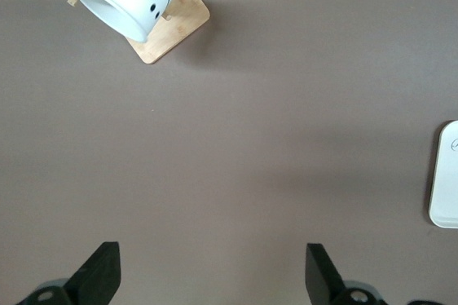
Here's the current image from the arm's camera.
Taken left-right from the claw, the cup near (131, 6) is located 10 centimeters to the left.
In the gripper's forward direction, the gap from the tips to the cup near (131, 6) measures 19 centimeters.
